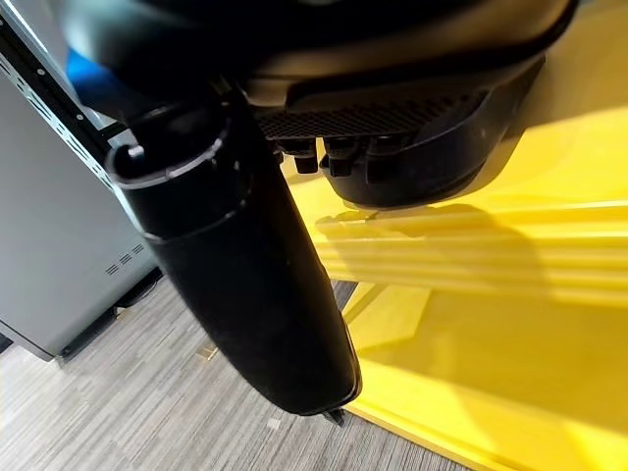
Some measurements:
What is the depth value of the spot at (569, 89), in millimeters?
213 mm
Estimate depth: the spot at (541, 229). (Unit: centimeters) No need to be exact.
15 cm
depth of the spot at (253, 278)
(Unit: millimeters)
62 mm
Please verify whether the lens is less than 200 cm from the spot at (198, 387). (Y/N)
Y
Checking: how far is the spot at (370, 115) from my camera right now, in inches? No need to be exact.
3 in
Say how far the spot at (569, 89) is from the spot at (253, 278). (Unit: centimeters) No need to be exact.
28 cm
